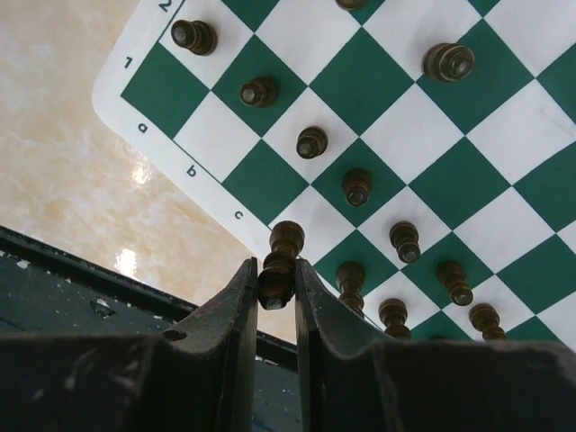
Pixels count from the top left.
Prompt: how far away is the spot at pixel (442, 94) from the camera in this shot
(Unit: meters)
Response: 0.171 meters

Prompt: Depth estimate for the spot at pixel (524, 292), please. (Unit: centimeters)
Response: 20.1 centimeters

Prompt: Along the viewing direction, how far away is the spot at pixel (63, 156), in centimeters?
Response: 22.0 centimeters

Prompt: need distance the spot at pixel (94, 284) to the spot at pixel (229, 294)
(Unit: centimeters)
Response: 19.9 centimeters

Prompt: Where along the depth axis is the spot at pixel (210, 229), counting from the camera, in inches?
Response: 8.7 inches

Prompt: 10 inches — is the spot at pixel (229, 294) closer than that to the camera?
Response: Yes

